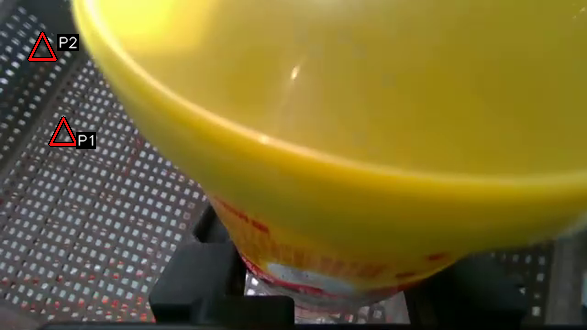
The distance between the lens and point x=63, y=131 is 33cm.
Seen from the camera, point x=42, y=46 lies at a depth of 31cm.
